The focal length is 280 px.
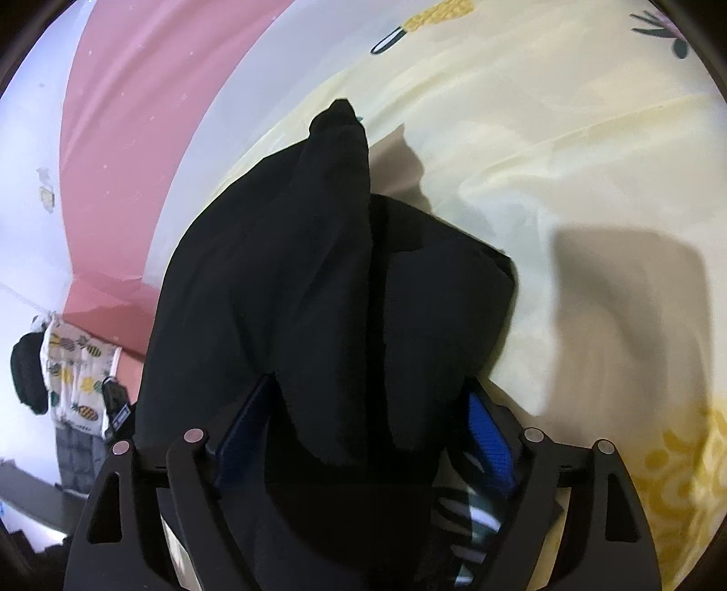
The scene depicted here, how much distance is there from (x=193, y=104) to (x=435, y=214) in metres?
0.569

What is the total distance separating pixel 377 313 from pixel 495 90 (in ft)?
0.602

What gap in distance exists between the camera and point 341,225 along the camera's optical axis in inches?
4.41

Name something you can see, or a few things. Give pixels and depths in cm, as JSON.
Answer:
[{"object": "sheet", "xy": [568, 159], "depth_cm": 9.6}]

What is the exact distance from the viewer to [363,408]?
90 mm

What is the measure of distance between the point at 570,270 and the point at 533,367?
4.1 cm

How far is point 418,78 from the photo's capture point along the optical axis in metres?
0.204

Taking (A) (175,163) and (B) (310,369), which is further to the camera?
(A) (175,163)

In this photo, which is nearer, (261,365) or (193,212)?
(261,365)

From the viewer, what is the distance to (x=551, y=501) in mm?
41

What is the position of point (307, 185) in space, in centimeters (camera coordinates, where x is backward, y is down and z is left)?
(-12.9, -5.9, 2.7)

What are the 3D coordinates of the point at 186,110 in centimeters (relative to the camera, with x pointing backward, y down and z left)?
(-38.7, -40.1, 36.1)

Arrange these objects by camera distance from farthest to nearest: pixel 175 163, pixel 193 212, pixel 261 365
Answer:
pixel 193 212, pixel 175 163, pixel 261 365

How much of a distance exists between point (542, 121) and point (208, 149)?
0.631 metres

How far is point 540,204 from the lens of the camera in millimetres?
103

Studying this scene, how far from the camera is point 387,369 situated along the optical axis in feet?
0.309

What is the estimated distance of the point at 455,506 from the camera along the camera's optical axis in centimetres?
8.3

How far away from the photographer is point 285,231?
125mm
